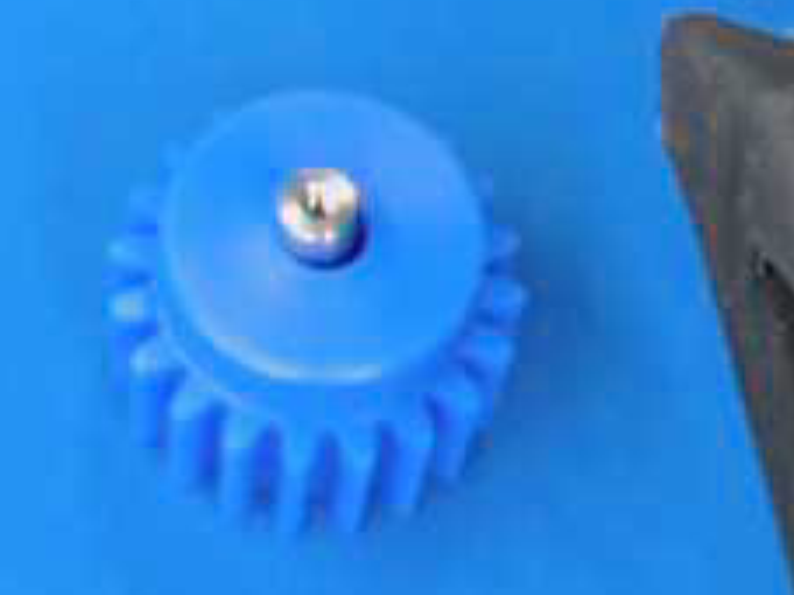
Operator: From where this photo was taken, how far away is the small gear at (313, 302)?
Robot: approximately 33 centimetres
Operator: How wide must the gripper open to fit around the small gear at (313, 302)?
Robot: approximately 6 centimetres
